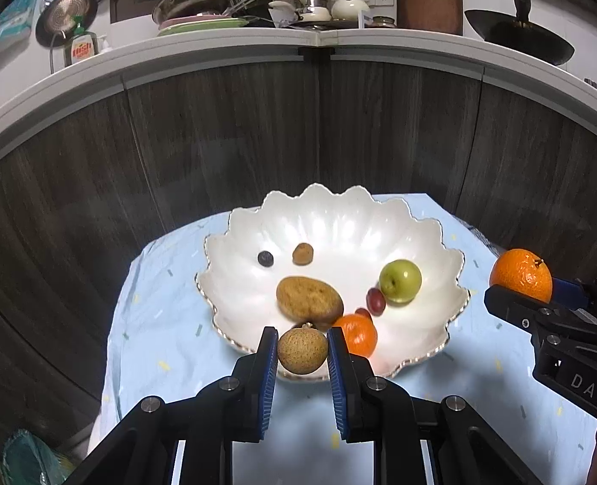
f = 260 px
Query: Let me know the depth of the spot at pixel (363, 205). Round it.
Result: The depth is 36 cm.
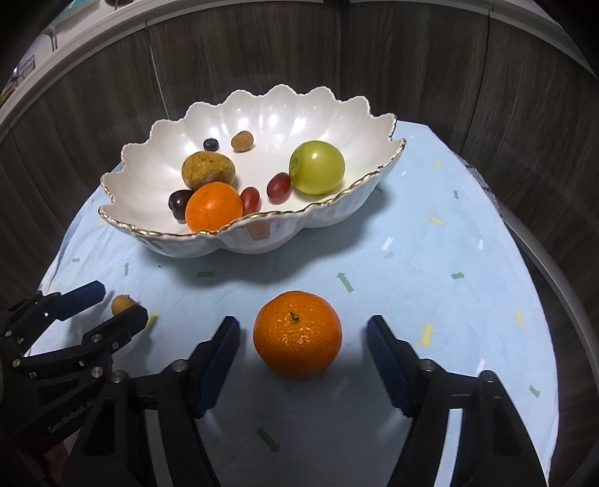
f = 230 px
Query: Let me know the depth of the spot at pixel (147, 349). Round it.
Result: The depth is 13 cm.
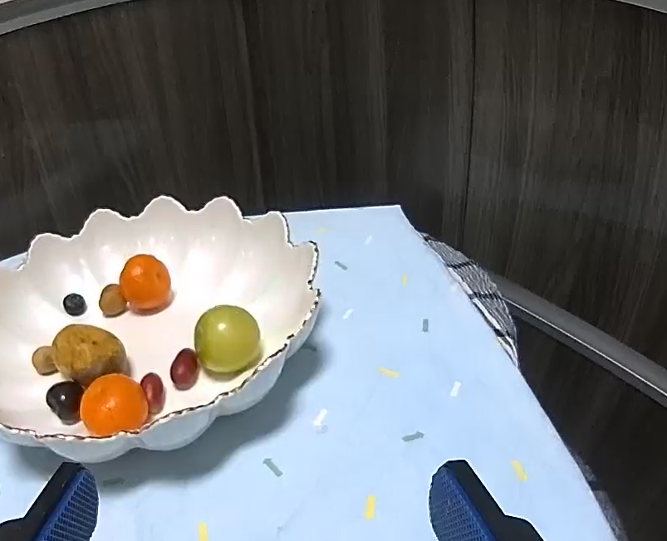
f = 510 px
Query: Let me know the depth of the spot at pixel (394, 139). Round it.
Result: The depth is 58 cm.
